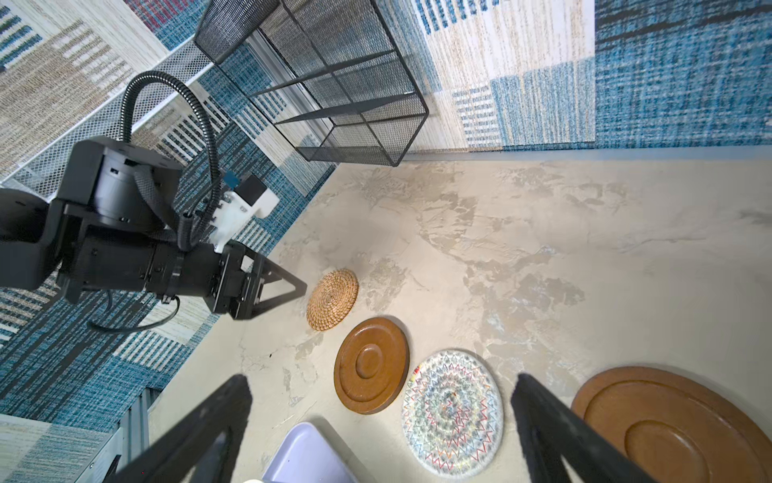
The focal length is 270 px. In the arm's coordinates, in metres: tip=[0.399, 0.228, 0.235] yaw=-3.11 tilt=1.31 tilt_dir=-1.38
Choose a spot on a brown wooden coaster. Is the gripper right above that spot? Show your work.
Brown wooden coaster: at (374, 354)
Spot straight below the gripper: (515, 481)
Offset right in the image ≈ -0.136 m
Offset up in the image ≈ 0.126 m
Image right, in the arm's axes = (cos(yaw), sin(yaw)) = (cos(-3.11), sin(-3.11)) = (-1.000, -0.032)
Image up, in the arm's axes = (-sin(yaw), cos(yaw)) = (0.032, -1.000)
Move = offset right × image right + offset up × image up = -0.136 × (-1.000, -0.032) + 0.126 × (0.032, -1.000) = (0.140, -0.122) m
Target = tip + move = (0.399, 0.228) + (0.140, -0.122) = (0.539, 0.106) m
Length of the move = √(0.140² + (-0.122)²) = 0.186 m
Lined up (within 0.02 m)? 0.186 ≥ 0.02, so no
